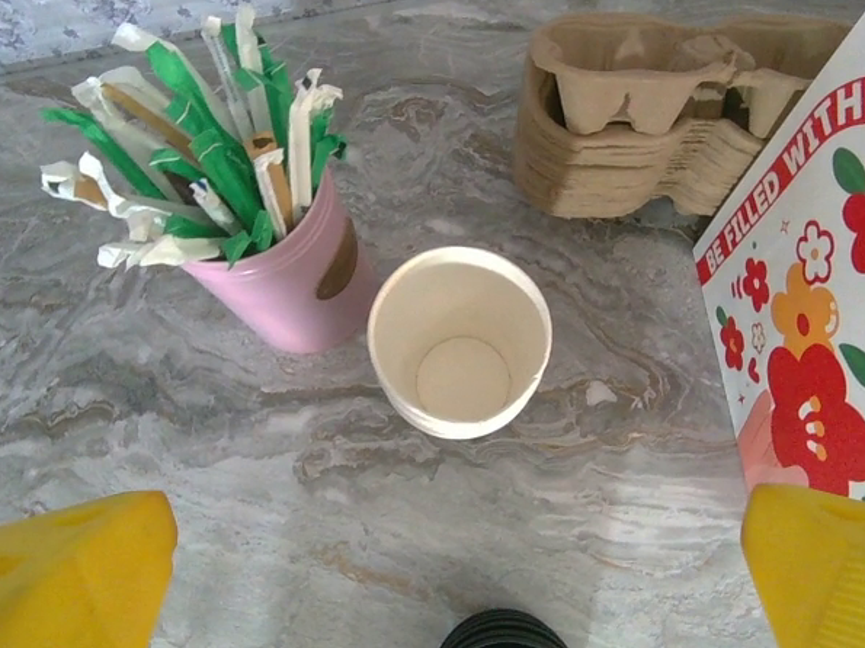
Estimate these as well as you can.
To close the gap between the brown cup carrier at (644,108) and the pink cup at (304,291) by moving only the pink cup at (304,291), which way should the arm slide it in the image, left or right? right
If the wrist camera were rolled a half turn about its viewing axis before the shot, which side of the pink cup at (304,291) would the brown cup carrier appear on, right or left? left
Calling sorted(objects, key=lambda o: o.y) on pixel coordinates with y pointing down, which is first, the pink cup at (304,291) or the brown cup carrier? the brown cup carrier
